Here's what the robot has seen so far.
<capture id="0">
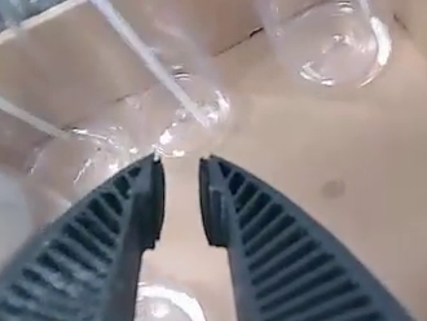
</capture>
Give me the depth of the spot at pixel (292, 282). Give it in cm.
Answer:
10 centimetres
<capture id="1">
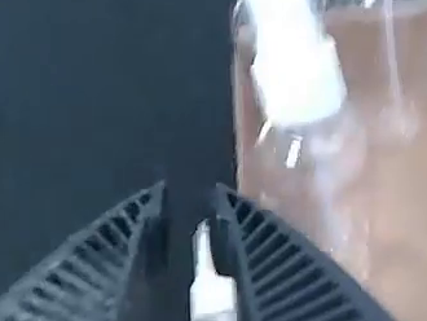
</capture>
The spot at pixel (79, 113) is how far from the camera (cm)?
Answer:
32 centimetres
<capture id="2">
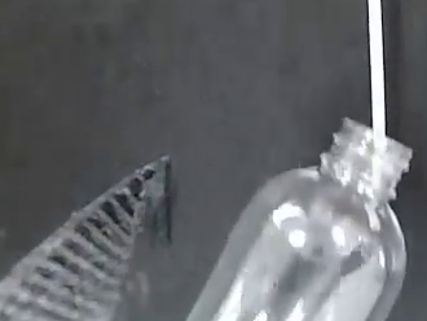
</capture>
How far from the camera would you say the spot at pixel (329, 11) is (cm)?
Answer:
17 centimetres
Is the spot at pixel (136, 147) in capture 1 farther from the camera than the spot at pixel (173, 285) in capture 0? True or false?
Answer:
true
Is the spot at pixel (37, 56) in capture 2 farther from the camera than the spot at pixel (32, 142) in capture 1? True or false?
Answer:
false
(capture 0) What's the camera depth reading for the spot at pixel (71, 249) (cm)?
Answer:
10 centimetres
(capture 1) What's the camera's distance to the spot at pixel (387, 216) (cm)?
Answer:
26 centimetres
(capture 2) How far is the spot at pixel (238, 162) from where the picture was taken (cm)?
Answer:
17 centimetres
